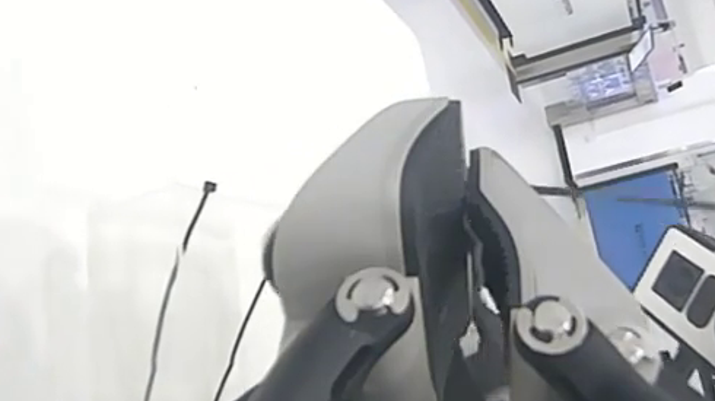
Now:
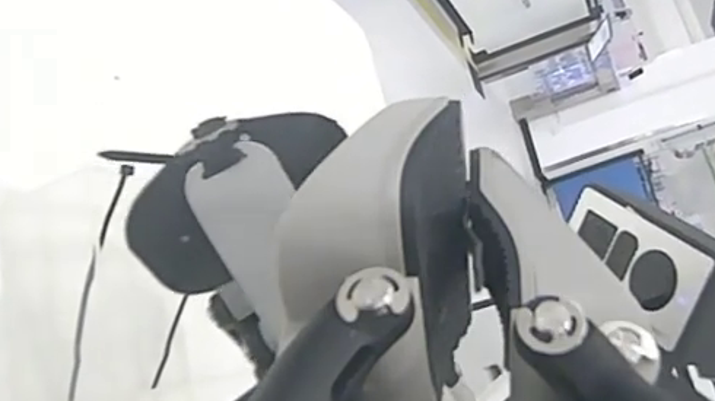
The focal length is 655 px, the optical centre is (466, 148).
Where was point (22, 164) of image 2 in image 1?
[105, 169]
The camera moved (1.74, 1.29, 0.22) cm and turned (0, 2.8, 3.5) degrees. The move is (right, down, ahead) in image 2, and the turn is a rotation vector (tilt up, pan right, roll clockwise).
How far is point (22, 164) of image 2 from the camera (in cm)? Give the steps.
In image 1: (105, 169)
Lens distortion: small
Corrected for the turn = (105, 169) rotated by (0, -2.8, -3.5) degrees = (64, 193)
Disparity in x = 64 - 22 = 42 px
Pixels from centre = 64 - 466 = -402 px
Depth = (focal length * move right - pixels from centre * move ahead) / disparity = (655 * 1.74 - (-402) * 0.22) / 42 = (1139.7 - (-88.44)) / 42 = 1228.14 / 42 = 29.2 cm
